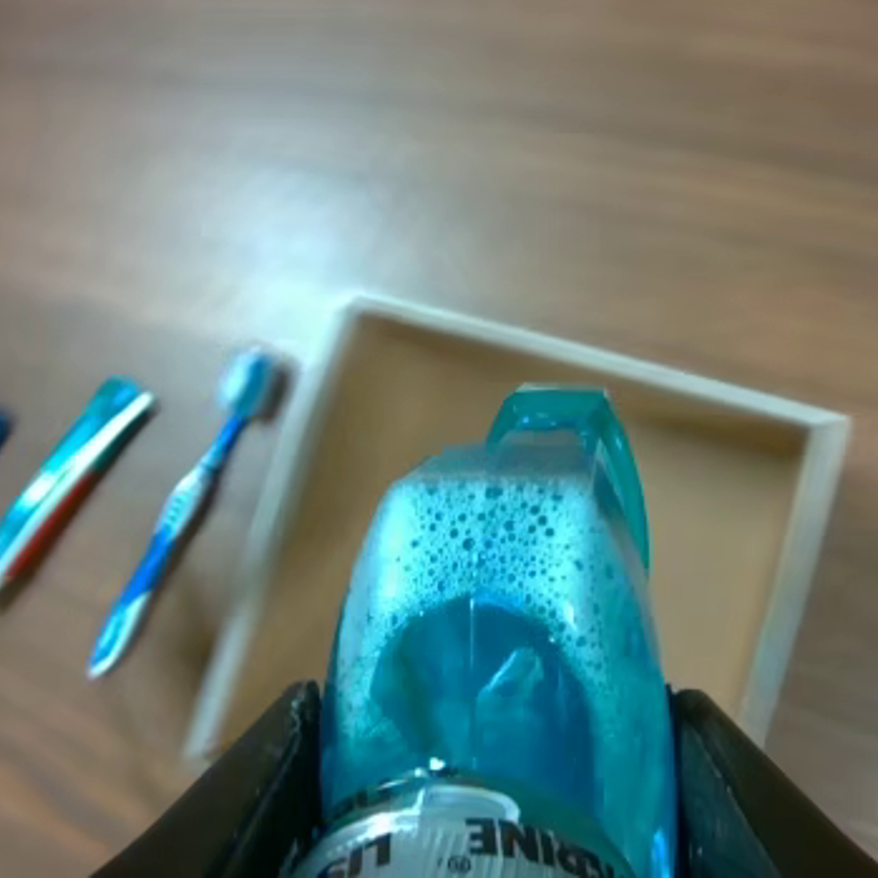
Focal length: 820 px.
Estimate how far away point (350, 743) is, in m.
0.080
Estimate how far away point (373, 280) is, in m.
0.422
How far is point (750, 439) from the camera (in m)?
0.368
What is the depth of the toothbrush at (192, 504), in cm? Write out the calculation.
Physical span ≈ 17.8 cm
Endpoints: (115, 665), (265, 355)
Span in pixels = sqrt((265 - 115)^2 + (665 - 355)^2) = 344 px
Distance from the camera = focal length * physical span / span in pixels = 820 * 17.8 / 344 = 42.4 cm
